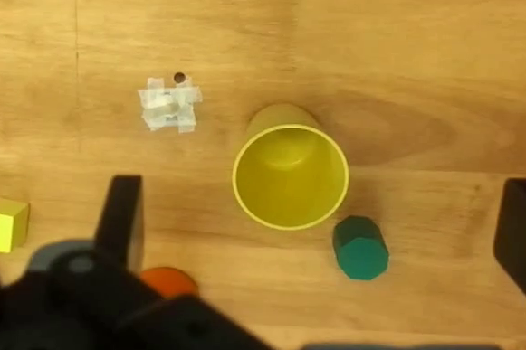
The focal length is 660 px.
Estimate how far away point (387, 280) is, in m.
0.562
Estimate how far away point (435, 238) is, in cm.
54.6
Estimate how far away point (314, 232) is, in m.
0.552
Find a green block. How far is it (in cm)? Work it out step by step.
Position in the image: (361, 250)
Edge pixels: (347, 216), (370, 279)
Apparent size = √((370 − 347)² + (279 − 216)²) = 67 px
Real size ≈ 5.2 cm
Distance = focal length × real size / apparent size = 660 × 5.2 / 67 = 51.2 cm
